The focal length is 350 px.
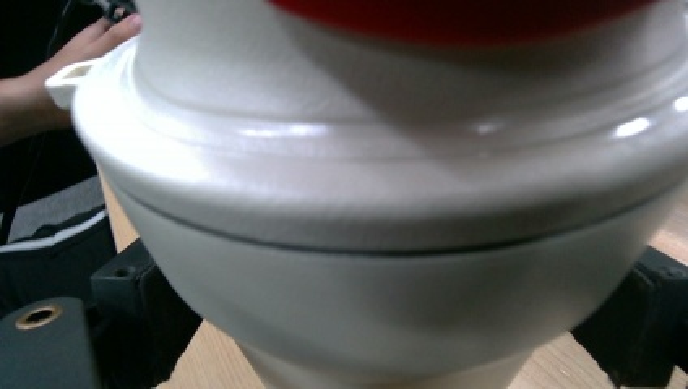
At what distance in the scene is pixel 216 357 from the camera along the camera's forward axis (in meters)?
0.168

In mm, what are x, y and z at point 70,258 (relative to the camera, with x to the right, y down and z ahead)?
(-225, 53, 288)

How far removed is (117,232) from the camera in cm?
23.9

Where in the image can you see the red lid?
(455, 15)

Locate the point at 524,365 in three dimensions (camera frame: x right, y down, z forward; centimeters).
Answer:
(7.7, 7.3, 14.9)

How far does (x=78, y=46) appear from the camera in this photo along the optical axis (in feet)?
1.160

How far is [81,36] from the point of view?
355 mm

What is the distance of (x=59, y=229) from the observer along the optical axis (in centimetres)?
29.5

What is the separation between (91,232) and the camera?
0.293 m

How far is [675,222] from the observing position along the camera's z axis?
0.639ft

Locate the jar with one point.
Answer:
[382,201]

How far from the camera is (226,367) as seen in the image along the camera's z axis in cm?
16.3
